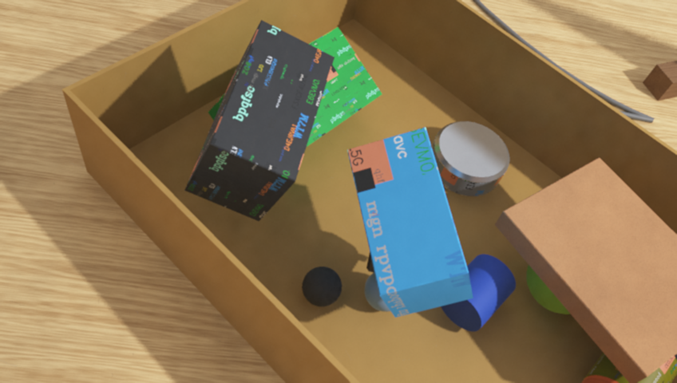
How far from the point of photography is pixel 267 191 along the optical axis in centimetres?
49.8

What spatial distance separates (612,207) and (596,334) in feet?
0.414

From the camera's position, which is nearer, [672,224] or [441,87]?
[672,224]

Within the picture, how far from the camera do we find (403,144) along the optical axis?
49.3 cm

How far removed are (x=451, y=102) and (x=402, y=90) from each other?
0.202 feet

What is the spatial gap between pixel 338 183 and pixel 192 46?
0.204m

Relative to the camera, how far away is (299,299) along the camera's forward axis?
1.906 ft

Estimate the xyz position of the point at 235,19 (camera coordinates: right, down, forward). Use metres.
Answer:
(-0.106, -0.177, 0.635)

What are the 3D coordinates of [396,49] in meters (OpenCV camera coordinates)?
(0.074, -0.183, 0.794)

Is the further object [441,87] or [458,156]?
[441,87]

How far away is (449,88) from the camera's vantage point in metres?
0.767

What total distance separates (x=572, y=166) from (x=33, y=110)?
593 millimetres

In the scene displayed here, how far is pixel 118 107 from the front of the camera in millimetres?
592

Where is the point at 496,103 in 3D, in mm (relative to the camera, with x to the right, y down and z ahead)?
(185, -104, 726)

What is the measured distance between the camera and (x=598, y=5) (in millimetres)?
927

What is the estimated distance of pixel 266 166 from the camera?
0.469m

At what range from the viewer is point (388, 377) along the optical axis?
0.552 metres

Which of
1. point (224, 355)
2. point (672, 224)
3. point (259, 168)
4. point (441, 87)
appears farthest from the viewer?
point (441, 87)

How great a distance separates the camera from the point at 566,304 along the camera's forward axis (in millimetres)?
539

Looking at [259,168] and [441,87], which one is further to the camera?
[441,87]

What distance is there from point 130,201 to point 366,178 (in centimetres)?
23.1

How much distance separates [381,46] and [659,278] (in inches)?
16.98

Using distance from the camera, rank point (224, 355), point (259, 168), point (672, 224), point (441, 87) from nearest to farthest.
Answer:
point (259, 168), point (224, 355), point (672, 224), point (441, 87)
